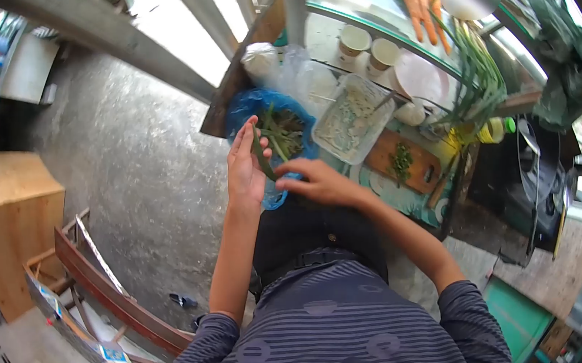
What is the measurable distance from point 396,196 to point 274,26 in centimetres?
56.4

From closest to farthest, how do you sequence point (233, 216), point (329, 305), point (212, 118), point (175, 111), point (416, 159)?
point (329, 305)
point (233, 216)
point (212, 118)
point (416, 159)
point (175, 111)

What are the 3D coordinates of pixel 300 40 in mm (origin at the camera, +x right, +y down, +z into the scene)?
(21, -318, 443)

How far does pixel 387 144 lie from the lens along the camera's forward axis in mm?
565

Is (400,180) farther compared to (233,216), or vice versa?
(400,180)

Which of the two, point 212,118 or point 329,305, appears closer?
point 329,305

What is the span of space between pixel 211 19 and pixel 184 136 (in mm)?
1219

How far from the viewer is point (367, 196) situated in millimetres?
315

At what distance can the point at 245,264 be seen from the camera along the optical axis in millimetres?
333

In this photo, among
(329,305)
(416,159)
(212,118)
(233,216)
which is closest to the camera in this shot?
(329,305)

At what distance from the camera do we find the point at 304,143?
1.677 ft

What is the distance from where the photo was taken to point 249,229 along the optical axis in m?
0.325

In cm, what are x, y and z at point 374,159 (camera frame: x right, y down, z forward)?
(21.9, -5.9, 57.2)

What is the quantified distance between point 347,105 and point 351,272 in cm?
43.1

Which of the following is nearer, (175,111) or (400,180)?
(400,180)

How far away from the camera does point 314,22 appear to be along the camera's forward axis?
1.715 feet

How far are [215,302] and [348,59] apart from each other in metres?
0.609

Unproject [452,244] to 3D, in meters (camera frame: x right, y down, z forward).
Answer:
(1.389, 0.542, 1.533)

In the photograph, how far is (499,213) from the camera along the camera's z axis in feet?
1.875

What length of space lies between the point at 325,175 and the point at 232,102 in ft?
0.899

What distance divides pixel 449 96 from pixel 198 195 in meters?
1.477

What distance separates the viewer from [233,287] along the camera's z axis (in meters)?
0.325

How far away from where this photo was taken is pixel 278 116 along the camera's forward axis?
49.7cm
